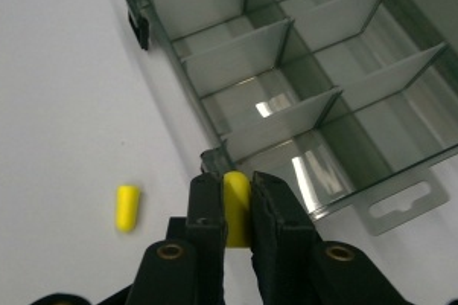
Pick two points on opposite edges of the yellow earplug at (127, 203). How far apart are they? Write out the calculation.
Physical size ≈ 2.4 cm
Edges: (125, 231), (129, 185)
Apparent size = sqrt((129 - 125)^2 + (231 - 185)^2) = 46 px
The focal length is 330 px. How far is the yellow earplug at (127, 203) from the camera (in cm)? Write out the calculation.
Distance = focal length * physical size / apparent size = 330 * 2.4 / 46 = 17.2 cm
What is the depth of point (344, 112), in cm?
16.2
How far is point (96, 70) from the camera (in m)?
0.22
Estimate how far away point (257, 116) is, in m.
0.20
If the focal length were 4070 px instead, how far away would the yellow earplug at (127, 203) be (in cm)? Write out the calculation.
Distance = focal length * physical size / apparent size = 4070 * 2.4 / 46 = 212.3 cm
